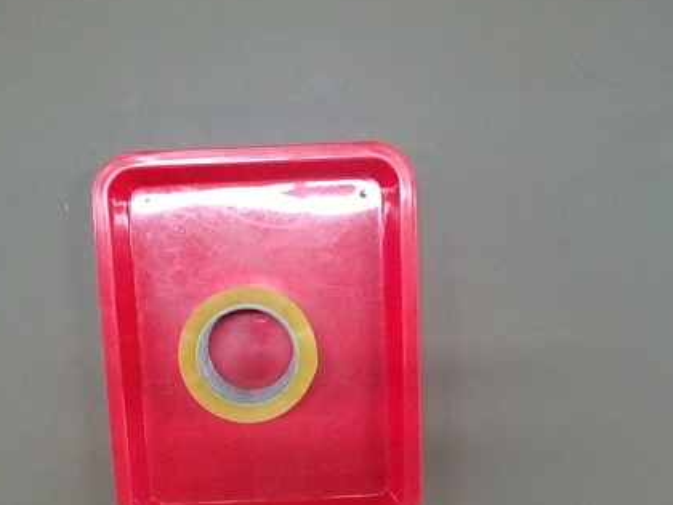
Hey, quick one: is the plain red tray located at <311, 223> or the tape located at <233, 403> the smaller object in real life?
Answer:
The tape.
Considering only the image's vertical axis, to reach the tape located at <233, 403>, which way does the plain red tray located at <311, 223> need to move?
Answer:
Down.
